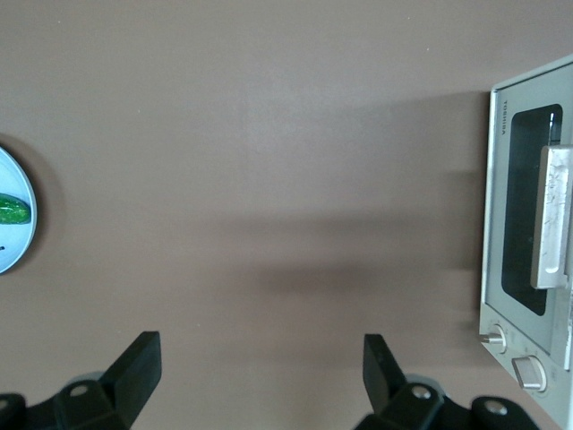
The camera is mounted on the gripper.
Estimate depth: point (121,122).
50.4 cm.
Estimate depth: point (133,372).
11.3 cm.
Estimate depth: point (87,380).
10.0 cm.
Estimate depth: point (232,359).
55.8 cm.
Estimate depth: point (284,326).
54.6 cm.
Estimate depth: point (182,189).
51.7 cm.
